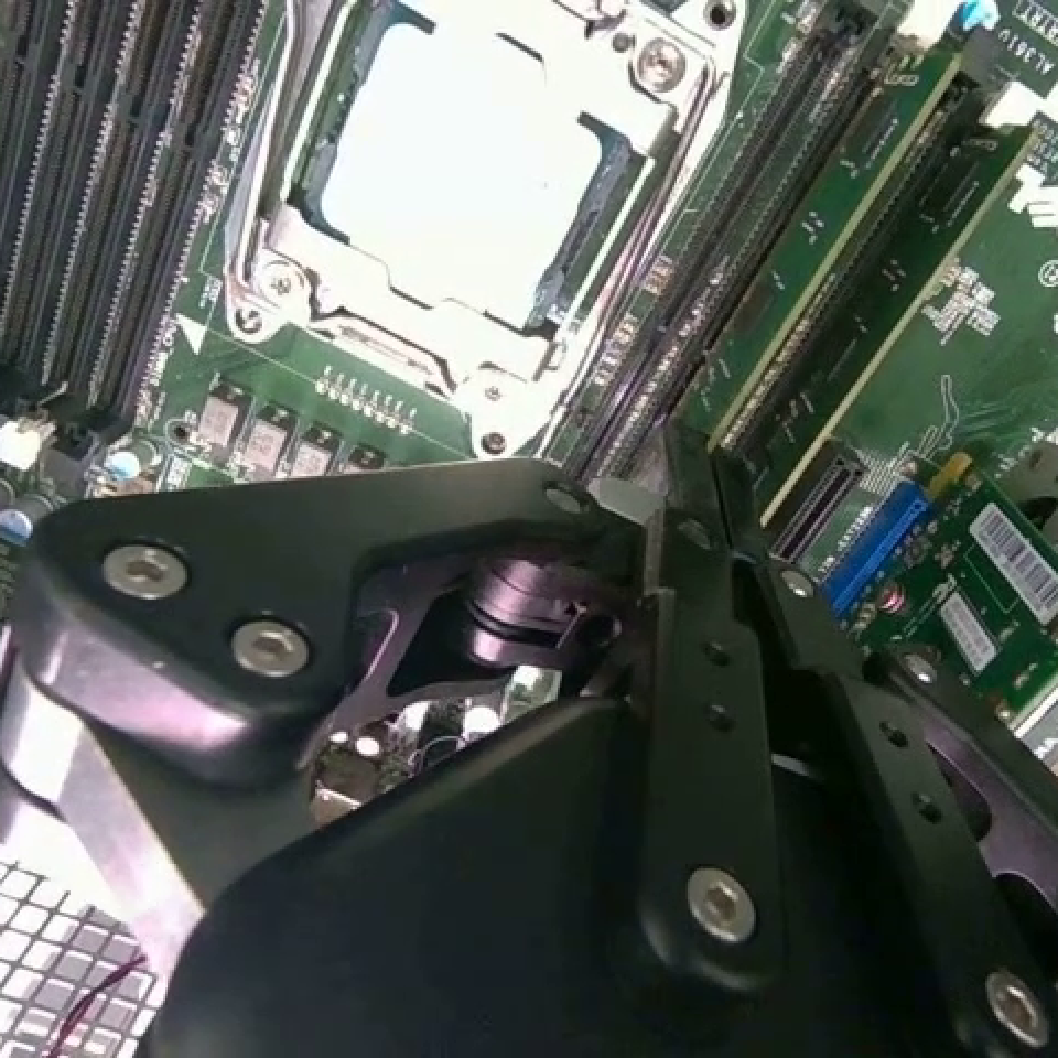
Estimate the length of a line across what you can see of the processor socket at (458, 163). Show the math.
Actual span ≈ 7.3 cm
Edges: (284, 77), (644, 255)
Span in pixels = √((644 - 284)² + (255 - 77)²) = 402 px
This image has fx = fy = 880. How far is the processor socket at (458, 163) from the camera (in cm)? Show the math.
Distance from the camera = focal length × actual span / span in pixels = 880 × 7.3 / 402 = 16.0 cm
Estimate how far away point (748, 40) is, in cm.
15.6
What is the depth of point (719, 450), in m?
0.167
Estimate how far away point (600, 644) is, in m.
0.119
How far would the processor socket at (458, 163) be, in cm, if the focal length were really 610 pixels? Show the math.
Distance from the camera = focal length × actual span / span in pixels = 610 × 7.3 / 402 = 11.1 cm
